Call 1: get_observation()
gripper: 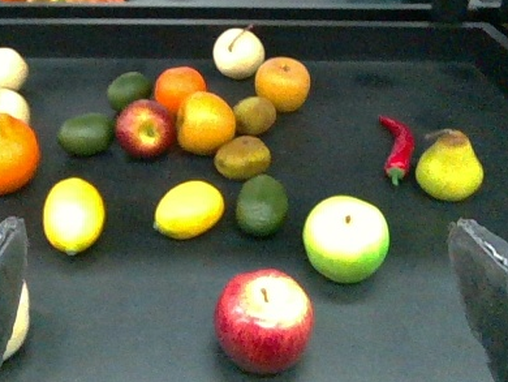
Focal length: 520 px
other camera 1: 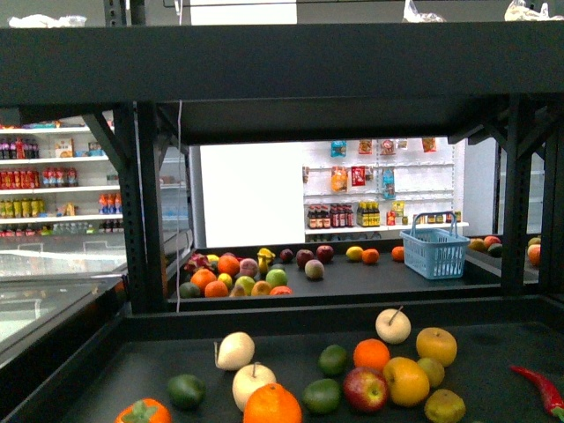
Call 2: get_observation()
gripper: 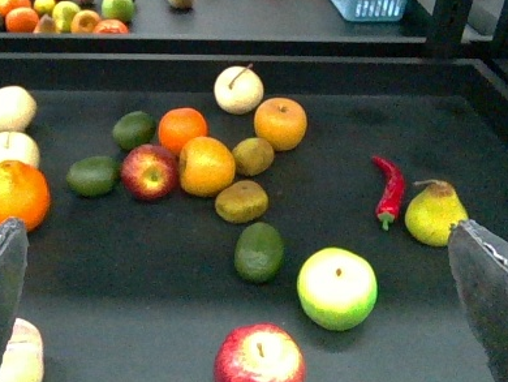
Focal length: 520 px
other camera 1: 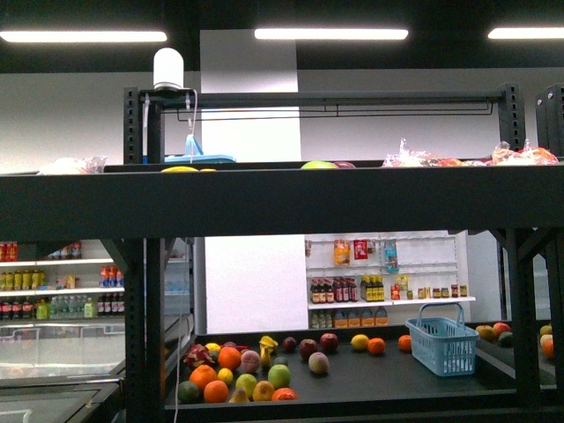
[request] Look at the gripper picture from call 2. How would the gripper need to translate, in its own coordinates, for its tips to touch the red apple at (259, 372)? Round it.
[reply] 5cm right, 34cm down, 20cm forward
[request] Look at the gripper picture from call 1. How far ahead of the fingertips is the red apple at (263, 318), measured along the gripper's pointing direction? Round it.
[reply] About 23cm
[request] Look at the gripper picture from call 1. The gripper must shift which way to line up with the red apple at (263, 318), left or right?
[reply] Right
